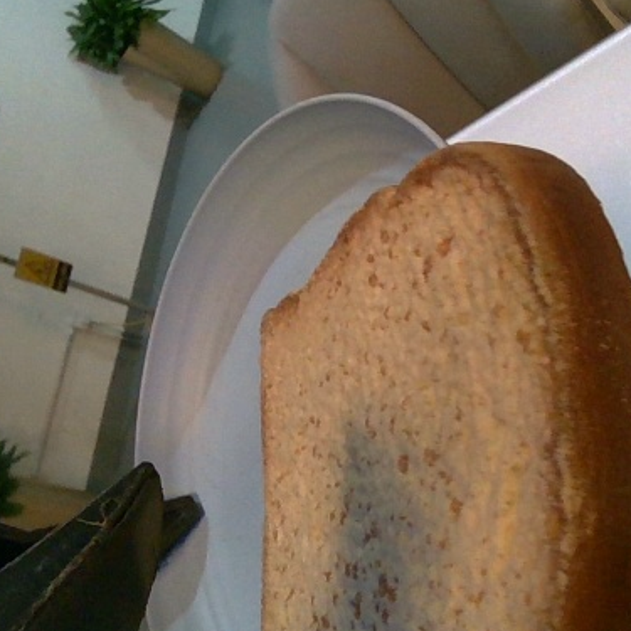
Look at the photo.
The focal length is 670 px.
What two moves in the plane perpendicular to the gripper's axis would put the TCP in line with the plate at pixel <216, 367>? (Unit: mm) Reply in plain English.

The sideways and vertical offset from the gripper's axis to the plate at pixel <216, 367> is 79 mm left and 82 mm down.

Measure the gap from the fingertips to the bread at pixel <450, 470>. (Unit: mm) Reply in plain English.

The fingertips are 5 mm from the bread at pixel <450, 470>.

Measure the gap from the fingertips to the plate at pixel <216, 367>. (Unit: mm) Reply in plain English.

The fingertips are 200 mm from the plate at pixel <216, 367>.

